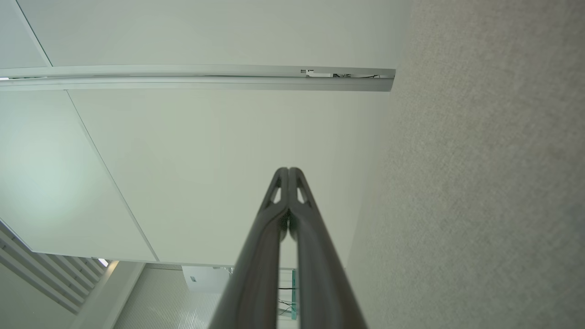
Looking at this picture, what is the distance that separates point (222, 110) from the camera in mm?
700

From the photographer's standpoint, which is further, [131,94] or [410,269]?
[131,94]

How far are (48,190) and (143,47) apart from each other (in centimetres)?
86.9

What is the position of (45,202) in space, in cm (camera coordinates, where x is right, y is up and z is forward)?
(-114.1, -19.4, 98.1)

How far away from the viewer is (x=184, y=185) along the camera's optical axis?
89.3cm

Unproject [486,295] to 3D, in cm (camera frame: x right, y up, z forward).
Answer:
(13.8, -9.6, 14.9)

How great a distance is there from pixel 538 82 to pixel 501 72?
0.093ft

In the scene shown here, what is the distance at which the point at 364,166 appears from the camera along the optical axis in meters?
0.793

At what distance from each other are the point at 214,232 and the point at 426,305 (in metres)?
0.987

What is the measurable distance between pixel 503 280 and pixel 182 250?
128.4cm

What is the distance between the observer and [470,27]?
172mm

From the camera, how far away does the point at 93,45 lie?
608 millimetres

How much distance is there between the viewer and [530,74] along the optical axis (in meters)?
0.123

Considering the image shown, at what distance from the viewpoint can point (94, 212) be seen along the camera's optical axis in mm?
1007

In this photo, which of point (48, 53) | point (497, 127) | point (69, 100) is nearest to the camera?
point (497, 127)

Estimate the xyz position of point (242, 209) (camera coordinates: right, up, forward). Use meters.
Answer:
(-0.205, -0.207, 0.954)

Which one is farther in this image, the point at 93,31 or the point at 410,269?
the point at 93,31

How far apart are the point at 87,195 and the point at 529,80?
1.331 m

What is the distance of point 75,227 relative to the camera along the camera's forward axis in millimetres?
1077

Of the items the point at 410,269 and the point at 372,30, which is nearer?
the point at 410,269

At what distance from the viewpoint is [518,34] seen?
0.130m

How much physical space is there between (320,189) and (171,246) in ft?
2.751

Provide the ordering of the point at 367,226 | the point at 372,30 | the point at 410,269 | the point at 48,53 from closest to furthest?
the point at 410,269
the point at 367,226
the point at 372,30
the point at 48,53
